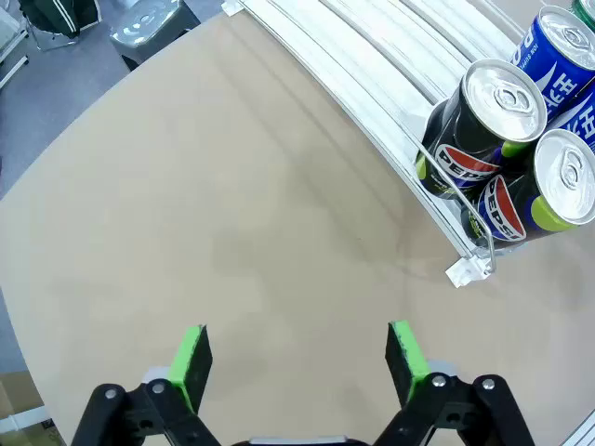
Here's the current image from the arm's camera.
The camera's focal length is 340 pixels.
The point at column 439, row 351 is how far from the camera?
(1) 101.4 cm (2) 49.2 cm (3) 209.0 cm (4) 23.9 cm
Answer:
(4)
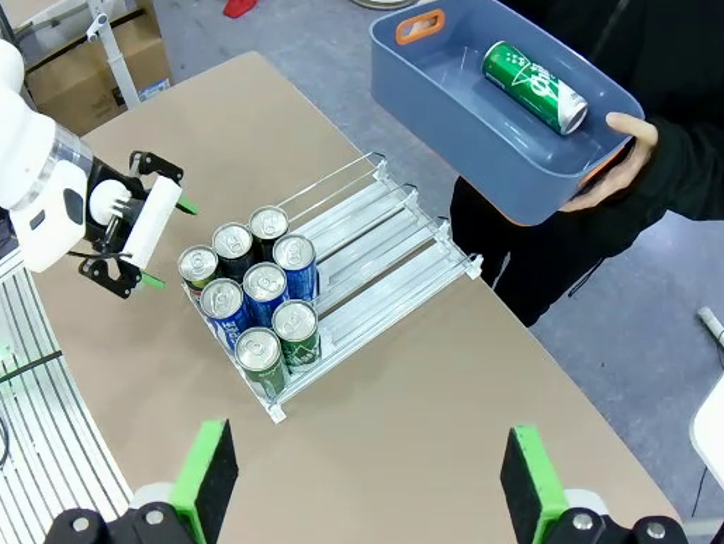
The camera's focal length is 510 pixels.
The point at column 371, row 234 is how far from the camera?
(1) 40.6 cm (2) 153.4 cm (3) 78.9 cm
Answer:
(3)
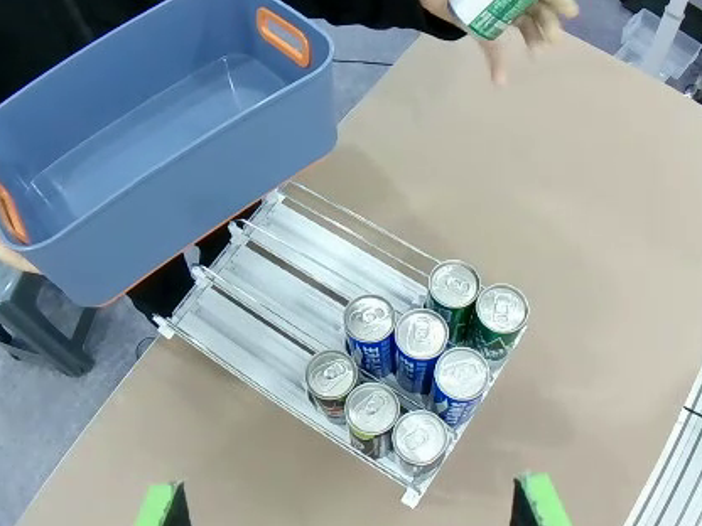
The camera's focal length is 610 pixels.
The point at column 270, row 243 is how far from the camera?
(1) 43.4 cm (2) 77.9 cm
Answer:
(2)
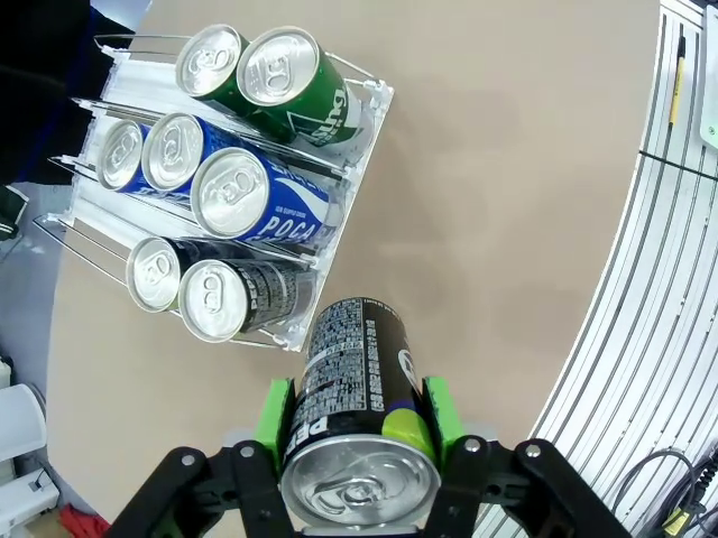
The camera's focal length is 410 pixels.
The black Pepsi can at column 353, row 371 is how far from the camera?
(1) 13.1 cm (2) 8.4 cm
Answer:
(1)
